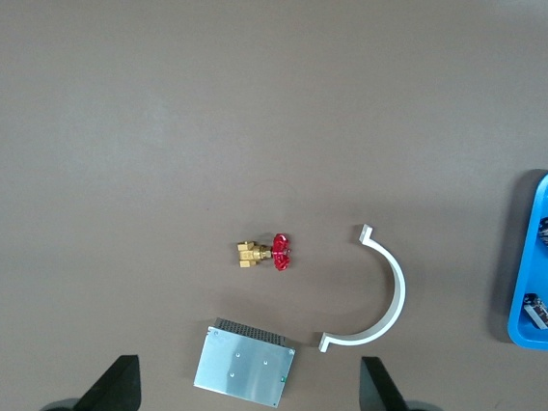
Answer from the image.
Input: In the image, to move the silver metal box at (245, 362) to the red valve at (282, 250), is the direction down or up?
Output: up
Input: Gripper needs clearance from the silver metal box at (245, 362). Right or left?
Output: right
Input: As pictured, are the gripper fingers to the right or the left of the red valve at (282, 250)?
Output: left
